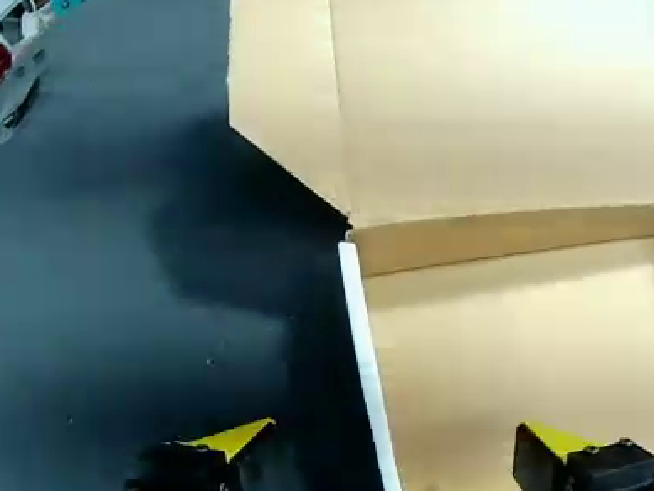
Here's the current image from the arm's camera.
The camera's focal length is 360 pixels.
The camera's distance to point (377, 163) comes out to 4.4 inches.
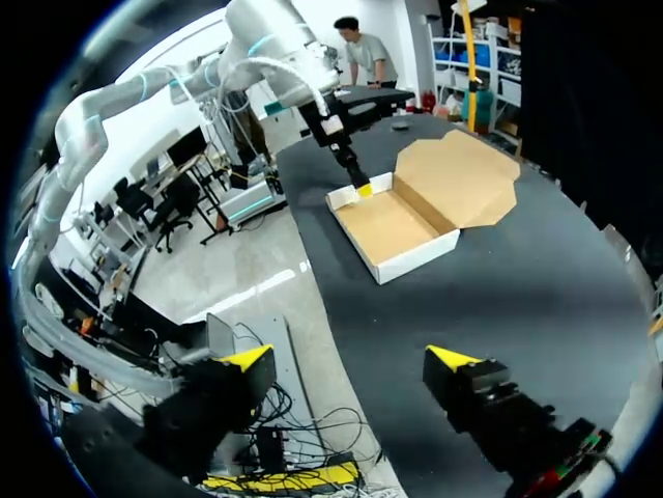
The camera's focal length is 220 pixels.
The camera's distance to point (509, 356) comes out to 8.1 inches.
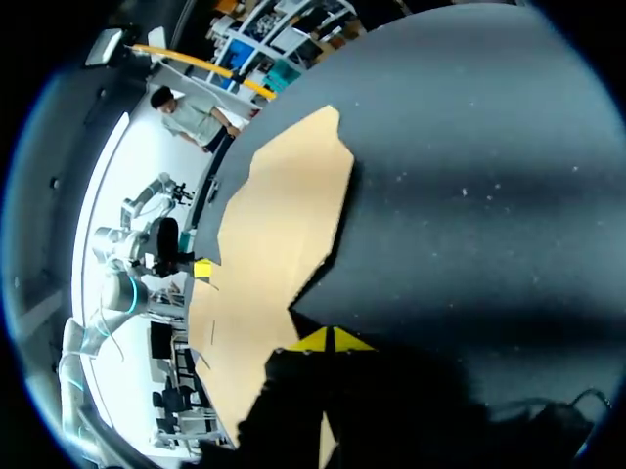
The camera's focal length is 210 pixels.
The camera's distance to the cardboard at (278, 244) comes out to 6.5 inches.
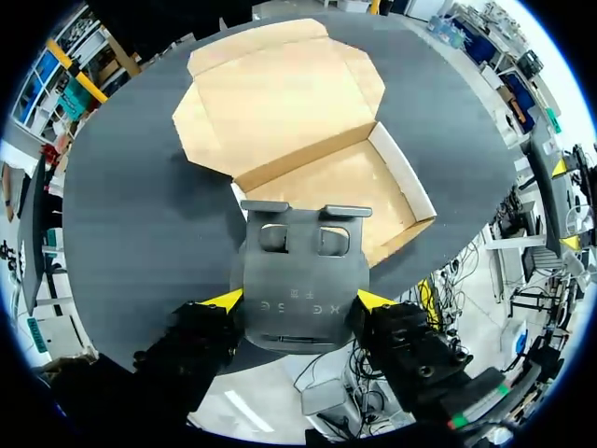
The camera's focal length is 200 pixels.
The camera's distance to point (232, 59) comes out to 6.4 inches.
